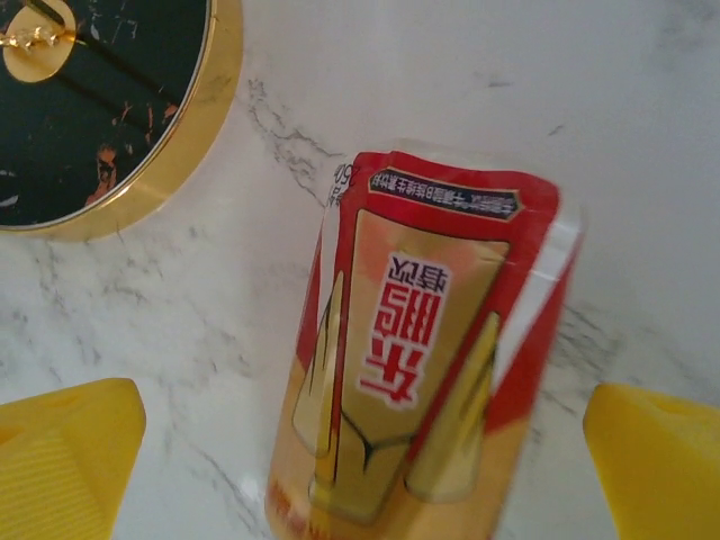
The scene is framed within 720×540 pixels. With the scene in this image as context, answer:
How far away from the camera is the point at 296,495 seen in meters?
0.096

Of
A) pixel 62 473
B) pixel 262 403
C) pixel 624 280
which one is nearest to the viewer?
pixel 62 473

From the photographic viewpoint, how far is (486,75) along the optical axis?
0.148 m

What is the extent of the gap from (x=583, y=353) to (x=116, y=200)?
0.546 ft

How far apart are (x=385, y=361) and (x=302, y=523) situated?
0.040 meters

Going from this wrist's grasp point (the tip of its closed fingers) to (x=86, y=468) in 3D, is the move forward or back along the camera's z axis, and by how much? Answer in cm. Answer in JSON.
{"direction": "back", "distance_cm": 1.9}

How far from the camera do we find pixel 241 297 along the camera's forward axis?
6.36 inches

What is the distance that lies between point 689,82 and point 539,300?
101mm

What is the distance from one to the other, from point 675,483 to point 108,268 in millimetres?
190

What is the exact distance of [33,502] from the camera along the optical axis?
0.213ft

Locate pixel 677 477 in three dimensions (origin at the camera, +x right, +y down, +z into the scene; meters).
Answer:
(0.052, 0.034, 0.071)

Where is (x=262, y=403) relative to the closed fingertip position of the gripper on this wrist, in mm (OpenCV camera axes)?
(-35, 18, 60)

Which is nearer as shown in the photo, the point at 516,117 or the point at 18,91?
the point at 516,117

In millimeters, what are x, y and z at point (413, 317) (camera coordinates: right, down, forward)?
(11, 10, 88)

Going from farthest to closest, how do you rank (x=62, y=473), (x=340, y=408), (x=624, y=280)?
1. (x=624, y=280)
2. (x=340, y=408)
3. (x=62, y=473)

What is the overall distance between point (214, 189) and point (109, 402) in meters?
0.103

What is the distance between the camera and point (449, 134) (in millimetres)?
149

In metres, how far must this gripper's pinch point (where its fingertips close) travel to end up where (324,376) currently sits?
0.010

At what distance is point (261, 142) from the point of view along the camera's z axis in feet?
0.546

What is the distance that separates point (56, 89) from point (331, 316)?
0.502 ft

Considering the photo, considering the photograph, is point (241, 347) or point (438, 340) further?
point (241, 347)

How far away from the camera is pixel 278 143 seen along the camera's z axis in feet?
0.540

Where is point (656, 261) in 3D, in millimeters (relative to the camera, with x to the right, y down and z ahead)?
(89, -2, 130)

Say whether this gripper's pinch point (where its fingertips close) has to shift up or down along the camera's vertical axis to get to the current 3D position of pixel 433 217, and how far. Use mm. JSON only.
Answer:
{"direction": "up", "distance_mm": 40}

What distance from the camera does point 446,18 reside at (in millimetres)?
154

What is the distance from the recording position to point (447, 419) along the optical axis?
86mm

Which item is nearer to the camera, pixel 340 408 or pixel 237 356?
pixel 340 408
